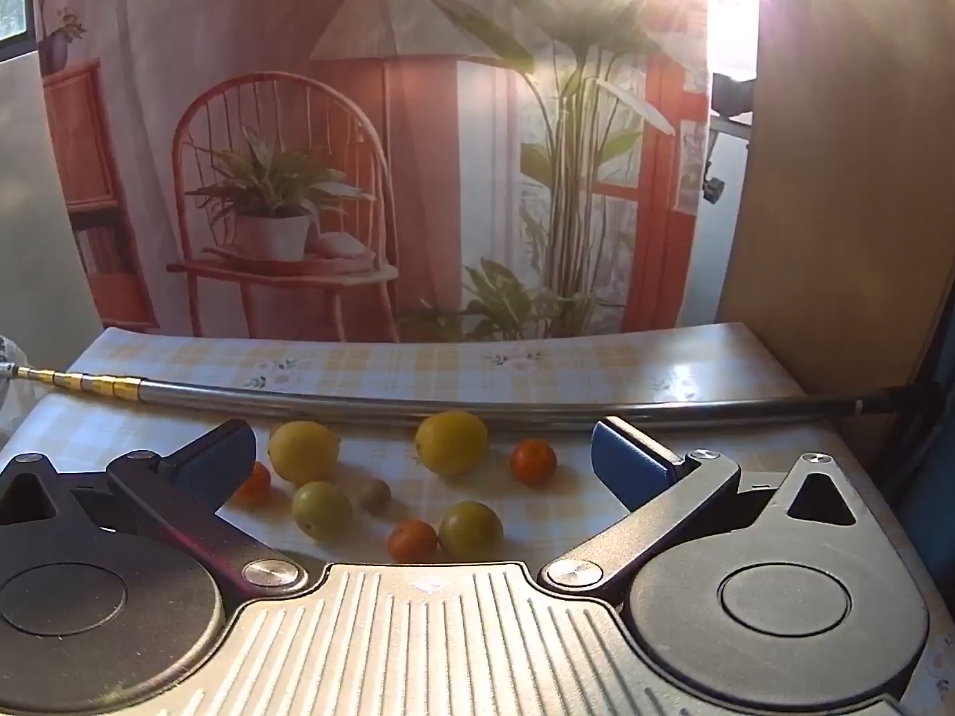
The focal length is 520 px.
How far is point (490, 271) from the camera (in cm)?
86.1
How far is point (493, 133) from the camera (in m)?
0.745
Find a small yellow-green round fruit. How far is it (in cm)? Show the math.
Position in the image: (449, 440)
Opposite edges: (415, 443), (486, 443)
Span in the image = 486 - 415 = 71 px
True span ~ 6.0 cm
Distance = focal length * true span / span in the image = 520 * 6.0 / 71 = 43.9 cm
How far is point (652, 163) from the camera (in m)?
0.718
